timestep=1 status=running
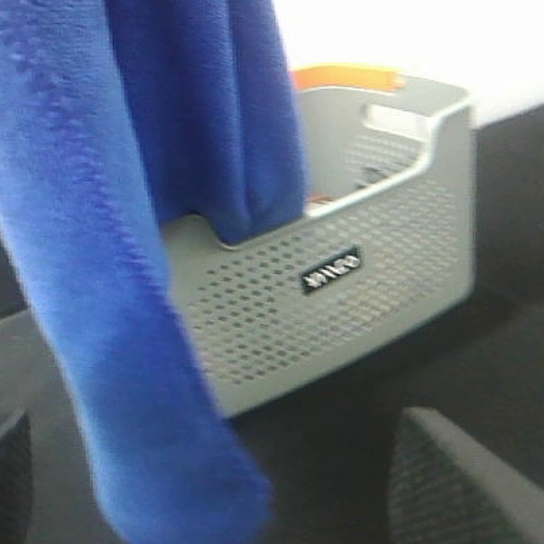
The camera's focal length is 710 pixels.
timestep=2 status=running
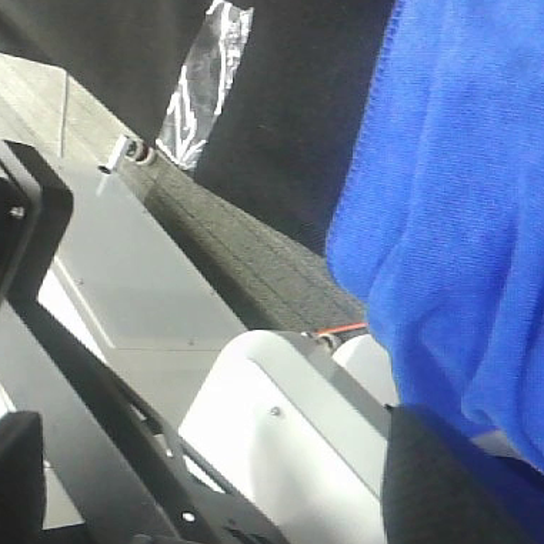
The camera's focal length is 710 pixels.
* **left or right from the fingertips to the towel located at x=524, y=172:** Right
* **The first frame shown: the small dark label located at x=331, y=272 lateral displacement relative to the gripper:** 0.092 m right
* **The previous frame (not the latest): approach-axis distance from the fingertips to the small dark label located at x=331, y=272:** 0.359 m
